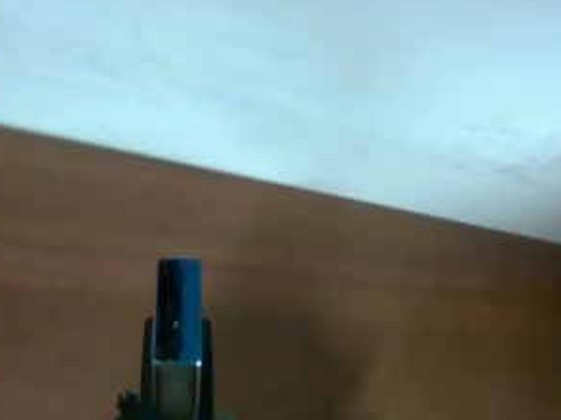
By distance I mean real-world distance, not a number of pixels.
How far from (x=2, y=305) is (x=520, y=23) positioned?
0.47 metres

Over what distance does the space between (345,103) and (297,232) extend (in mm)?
188

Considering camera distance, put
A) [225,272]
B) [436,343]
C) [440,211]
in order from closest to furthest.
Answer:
1. [225,272]
2. [436,343]
3. [440,211]

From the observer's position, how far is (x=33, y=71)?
484 millimetres

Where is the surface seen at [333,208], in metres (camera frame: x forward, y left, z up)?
(0.777, -0.062, 0.002)

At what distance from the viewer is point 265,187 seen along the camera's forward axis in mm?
721

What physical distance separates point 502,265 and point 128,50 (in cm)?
67.1

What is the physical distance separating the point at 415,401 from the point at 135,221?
0.39 meters

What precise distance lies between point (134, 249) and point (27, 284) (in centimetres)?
11.2

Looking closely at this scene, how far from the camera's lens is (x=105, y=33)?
0.46m

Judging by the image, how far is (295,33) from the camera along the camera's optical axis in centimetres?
48.7

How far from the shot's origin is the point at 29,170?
1.805 feet

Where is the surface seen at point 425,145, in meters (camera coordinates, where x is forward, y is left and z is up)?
(0.686, -0.150, 0.068)

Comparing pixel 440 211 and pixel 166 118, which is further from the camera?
pixel 440 211

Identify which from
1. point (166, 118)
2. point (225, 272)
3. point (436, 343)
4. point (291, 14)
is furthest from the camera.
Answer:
point (436, 343)

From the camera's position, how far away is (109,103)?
54.0 centimetres

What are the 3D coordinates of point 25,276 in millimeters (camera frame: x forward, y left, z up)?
(511, 221, -58)

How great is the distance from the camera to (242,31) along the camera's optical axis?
1.561 ft

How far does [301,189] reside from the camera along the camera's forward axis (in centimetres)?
75.5

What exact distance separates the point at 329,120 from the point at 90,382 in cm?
33.2

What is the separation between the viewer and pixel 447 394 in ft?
2.53

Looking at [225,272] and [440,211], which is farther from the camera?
[440,211]
